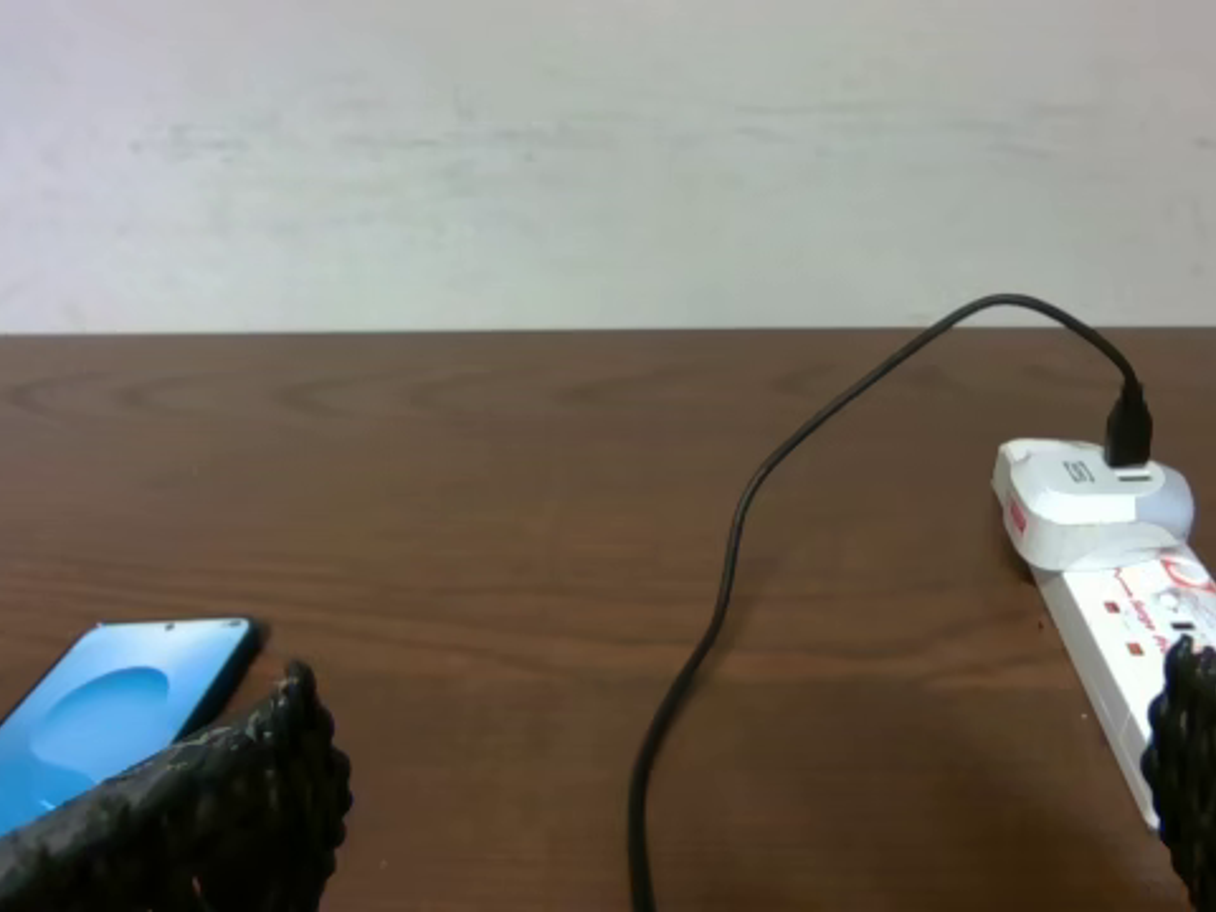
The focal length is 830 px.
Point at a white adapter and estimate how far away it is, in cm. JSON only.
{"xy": [1098, 520], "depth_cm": 32.0}
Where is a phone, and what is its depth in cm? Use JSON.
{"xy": [140, 682], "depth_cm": 31.7}
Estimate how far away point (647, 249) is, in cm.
59.5
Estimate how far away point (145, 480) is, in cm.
46.2
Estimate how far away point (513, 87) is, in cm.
54.2
